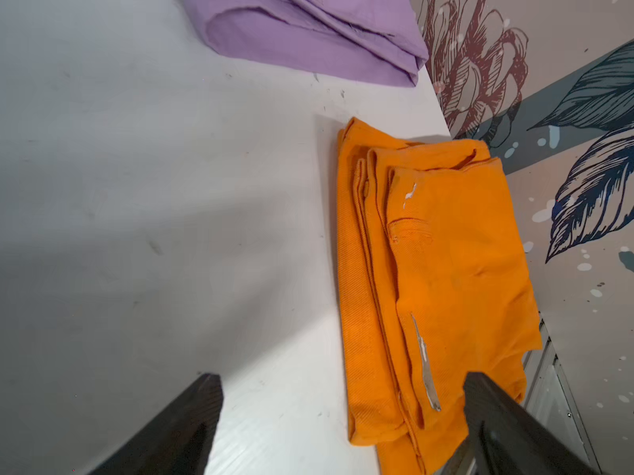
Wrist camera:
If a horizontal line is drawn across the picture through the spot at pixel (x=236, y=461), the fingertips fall above it.
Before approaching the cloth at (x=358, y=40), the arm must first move 0.012 meters right and 0.128 meters up.
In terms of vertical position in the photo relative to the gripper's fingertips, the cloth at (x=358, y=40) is further up.
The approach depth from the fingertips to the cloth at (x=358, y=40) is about 0.252 meters.
